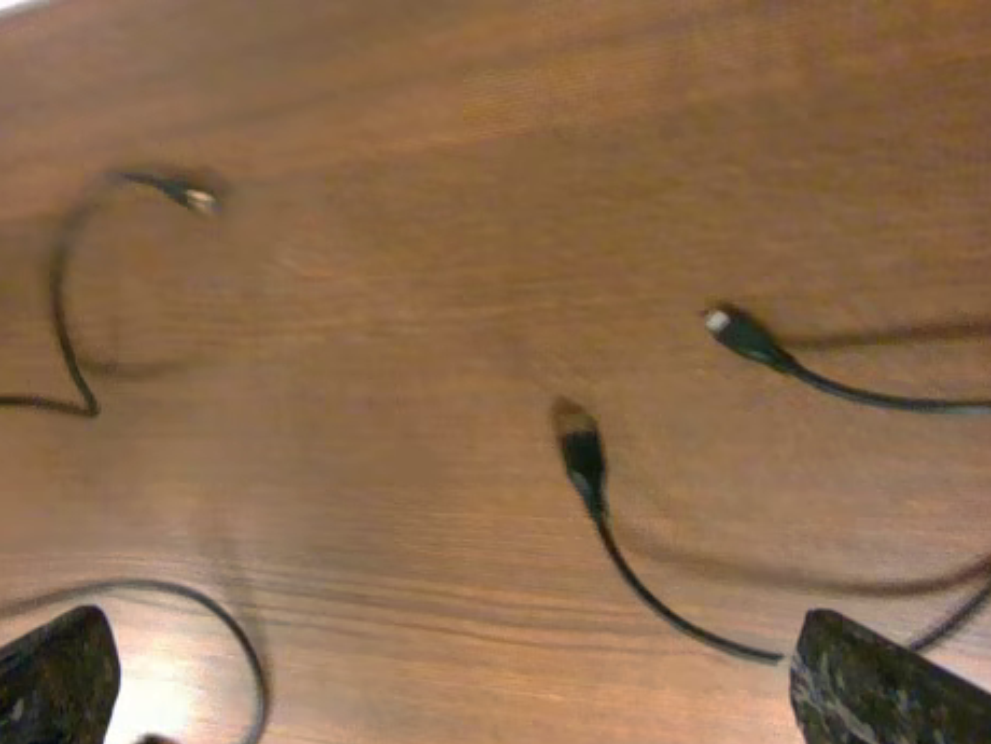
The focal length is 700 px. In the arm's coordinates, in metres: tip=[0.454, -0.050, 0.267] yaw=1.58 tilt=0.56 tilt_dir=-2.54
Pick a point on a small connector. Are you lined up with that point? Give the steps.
Small connector: pixel (729, 322)
Going straight down, the gripper lands at: (640, 470)
Error right in the image ≈ 0.043 m
Error up in the image ≈ 0.074 m
Image right, in the arm's axes = (cos(yaw), sin(yaw)) = (cos(1.58), sin(1.58)) = (-0.009, 1.000)
Image up, in the arm's axes = (-sin(yaw), cos(yaw)) = (-1.000, -0.009)
Move = error right × image right + error up × image up = 0.043 × (-0.009, 1.000) + 0.074 × (-1.000, -0.009) = (-0.074, 0.042) m
Target = tip + move = (0.454, -0.050) + (-0.074, 0.042) = (0.380, -0.008) m
Length of the move = √((-0.074)² + 0.042²) = 0.085 m
Lined up (within 0.02 m)? 0.085 ≥ 0.02, so no
